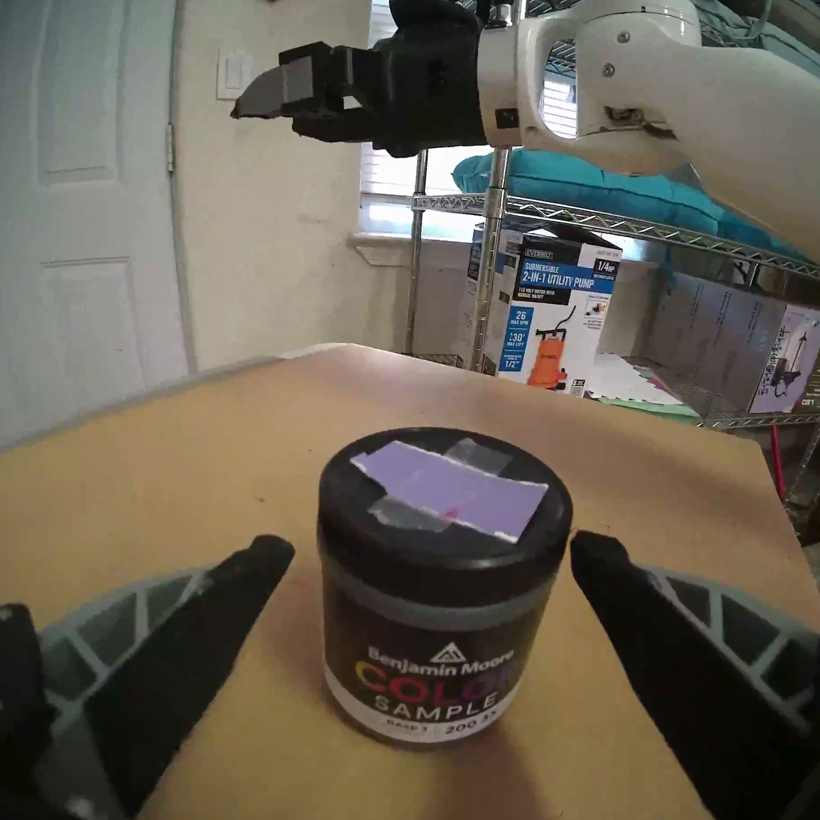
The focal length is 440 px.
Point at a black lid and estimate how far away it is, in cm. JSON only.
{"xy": [459, 566], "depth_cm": 9.4}
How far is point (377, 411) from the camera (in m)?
0.36
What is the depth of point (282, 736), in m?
0.13
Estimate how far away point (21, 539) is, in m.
0.18
